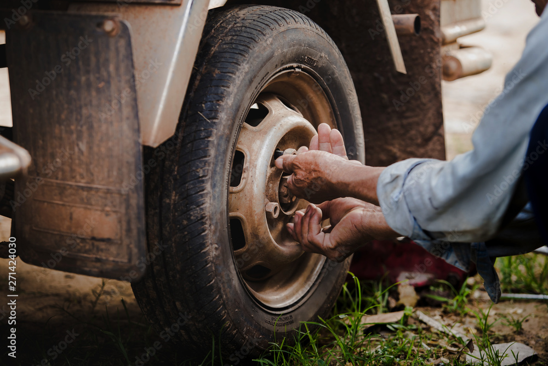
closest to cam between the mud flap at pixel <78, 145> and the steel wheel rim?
The mud flap.
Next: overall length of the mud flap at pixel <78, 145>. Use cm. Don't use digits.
Thirty-six centimetres.
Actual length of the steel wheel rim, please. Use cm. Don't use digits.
Forty-one centimetres.
